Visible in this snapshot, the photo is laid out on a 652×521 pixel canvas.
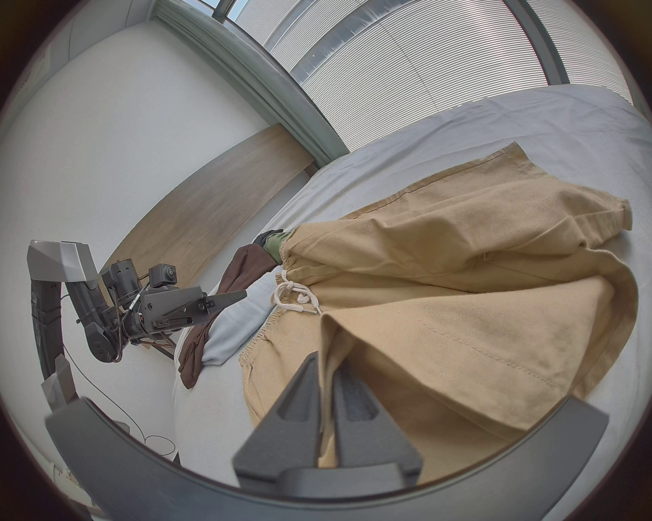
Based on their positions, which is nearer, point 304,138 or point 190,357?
point 190,357

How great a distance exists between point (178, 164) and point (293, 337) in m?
1.076

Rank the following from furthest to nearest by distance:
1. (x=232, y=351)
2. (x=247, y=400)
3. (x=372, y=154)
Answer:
(x=372, y=154) → (x=232, y=351) → (x=247, y=400)

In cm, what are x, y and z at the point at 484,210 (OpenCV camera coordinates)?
(8.6, -2.8, 7.3)

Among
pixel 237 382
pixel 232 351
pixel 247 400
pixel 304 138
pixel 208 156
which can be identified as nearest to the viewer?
pixel 247 400

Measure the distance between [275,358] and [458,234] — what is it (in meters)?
0.215

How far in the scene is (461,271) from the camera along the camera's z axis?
0.097m

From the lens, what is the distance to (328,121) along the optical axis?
39.41 inches

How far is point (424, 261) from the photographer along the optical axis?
0.391ft

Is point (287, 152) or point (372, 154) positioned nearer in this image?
point (372, 154)

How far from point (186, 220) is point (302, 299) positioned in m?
0.812

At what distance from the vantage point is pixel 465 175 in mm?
197

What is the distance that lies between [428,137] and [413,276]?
0.500m

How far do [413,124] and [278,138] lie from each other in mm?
844

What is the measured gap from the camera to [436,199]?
0.208 meters

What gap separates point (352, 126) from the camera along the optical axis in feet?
3.165

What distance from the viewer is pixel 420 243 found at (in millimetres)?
113

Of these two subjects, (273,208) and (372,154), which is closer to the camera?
(372,154)

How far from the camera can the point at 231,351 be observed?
0.285m

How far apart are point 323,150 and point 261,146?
411 millimetres

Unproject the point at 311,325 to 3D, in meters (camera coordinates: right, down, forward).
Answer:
(-0.016, 0.076, 0.199)

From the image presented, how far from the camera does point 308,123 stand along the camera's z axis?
94.5 cm

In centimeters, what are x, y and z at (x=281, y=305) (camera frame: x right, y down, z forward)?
(-6.1, 6.1, 23.5)
